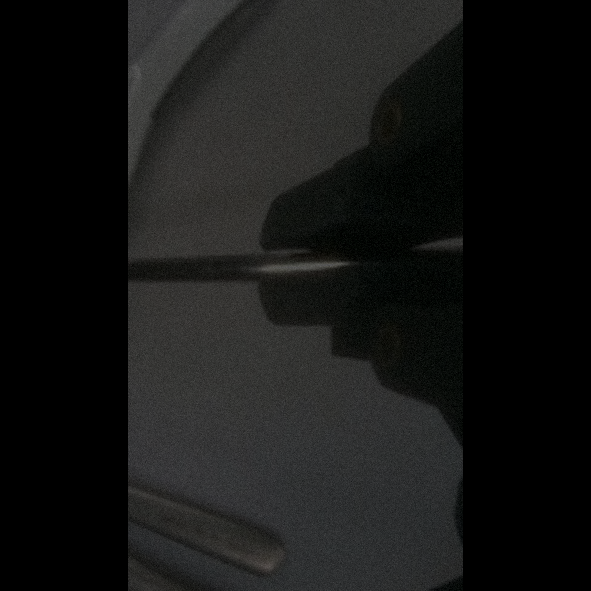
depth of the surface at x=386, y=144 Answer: approximately 0.07 metres
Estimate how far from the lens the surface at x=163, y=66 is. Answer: approximately 0.16 metres
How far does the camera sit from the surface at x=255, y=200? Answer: approximately 0.17 metres
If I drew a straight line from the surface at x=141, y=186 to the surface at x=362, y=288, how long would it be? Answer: approximately 0.12 metres
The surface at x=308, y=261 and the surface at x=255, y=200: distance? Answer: approximately 0.08 metres
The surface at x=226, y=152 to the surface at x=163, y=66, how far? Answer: approximately 0.03 metres
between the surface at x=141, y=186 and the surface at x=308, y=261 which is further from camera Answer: the surface at x=141, y=186
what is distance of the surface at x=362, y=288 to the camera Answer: approximately 0.08 metres
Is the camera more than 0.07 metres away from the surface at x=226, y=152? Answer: yes
